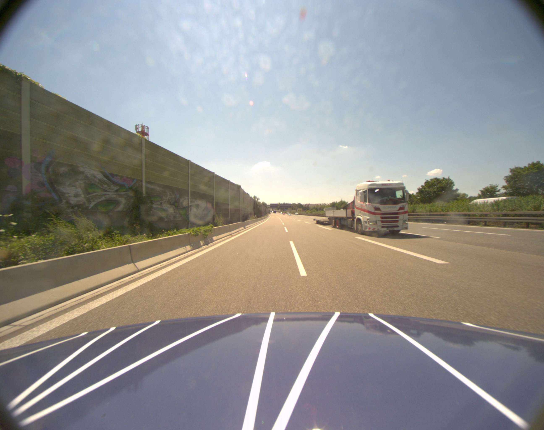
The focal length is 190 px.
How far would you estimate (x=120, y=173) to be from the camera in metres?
7.98

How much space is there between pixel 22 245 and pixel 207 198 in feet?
37.7

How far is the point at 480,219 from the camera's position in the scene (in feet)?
50.9

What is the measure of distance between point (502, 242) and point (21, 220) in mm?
17662

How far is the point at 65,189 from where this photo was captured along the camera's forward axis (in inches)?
239

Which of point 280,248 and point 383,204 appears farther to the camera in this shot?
point 383,204

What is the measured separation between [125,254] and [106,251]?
1200 millimetres

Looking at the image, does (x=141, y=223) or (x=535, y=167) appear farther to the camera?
(x=535, y=167)

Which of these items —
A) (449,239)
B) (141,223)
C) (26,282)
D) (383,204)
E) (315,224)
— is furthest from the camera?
(315,224)

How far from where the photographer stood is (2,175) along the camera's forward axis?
478 cm

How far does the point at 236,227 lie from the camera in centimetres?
1844

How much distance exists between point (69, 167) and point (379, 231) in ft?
56.6

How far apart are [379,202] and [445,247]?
5.97 m

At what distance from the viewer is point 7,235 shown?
156 inches

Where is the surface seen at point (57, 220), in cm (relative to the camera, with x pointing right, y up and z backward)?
(-658, -10, -584)

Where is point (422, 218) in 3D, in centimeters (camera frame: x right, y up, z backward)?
(1702, -21, -2177)

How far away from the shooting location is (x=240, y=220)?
24890mm

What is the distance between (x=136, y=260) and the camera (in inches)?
226

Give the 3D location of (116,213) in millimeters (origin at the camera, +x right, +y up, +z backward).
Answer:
(-6405, 145, -7796)

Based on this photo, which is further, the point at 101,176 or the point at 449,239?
the point at 449,239

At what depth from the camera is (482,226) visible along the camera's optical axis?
50.7 feet

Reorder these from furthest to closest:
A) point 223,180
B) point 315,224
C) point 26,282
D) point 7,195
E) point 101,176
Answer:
1. point 315,224
2. point 223,180
3. point 101,176
4. point 7,195
5. point 26,282

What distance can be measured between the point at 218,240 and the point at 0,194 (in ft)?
28.7
